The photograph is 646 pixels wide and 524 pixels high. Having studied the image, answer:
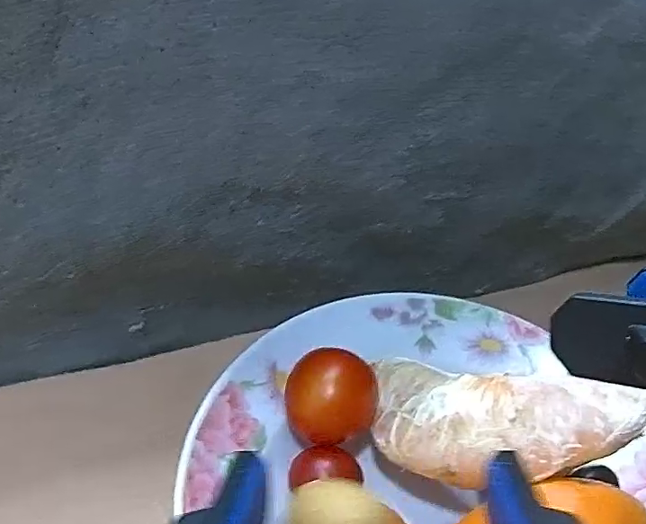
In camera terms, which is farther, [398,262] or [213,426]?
[398,262]

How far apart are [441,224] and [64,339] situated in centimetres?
16.4

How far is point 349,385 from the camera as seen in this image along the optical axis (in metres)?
0.18

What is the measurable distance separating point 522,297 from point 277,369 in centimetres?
16.2

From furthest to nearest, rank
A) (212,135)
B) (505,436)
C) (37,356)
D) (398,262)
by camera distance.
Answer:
(398,262) → (37,356) → (212,135) → (505,436)

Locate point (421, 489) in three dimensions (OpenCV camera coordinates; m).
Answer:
(0.035, 0.081, 0.184)

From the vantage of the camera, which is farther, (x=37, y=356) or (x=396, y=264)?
(x=396, y=264)

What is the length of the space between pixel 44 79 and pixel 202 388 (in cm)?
13.3

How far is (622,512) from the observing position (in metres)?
0.12

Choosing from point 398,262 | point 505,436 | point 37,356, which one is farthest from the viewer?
point 398,262

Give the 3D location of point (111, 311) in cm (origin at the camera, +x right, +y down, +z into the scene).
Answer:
(-8.1, 1.7, 19.9)

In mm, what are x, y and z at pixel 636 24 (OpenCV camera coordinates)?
(132, -108, 197)

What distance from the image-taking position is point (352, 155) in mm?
194

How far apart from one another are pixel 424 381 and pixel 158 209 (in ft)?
0.35

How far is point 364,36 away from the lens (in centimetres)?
16.4

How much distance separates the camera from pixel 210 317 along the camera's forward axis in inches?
8.76

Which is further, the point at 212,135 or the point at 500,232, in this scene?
the point at 500,232

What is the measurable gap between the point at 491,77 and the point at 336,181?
0.07 metres

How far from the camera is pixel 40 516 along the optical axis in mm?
160

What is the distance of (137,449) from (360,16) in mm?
167

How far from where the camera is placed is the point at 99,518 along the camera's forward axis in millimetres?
165

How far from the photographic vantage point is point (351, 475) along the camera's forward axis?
0.561 feet

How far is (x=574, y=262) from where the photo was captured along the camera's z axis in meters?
0.30
